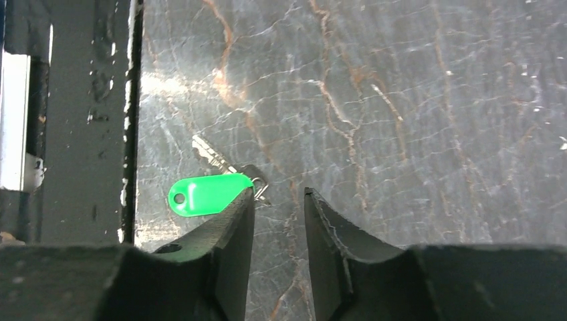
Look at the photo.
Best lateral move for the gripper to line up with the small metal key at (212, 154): left.
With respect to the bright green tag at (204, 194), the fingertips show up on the right side of the frame.
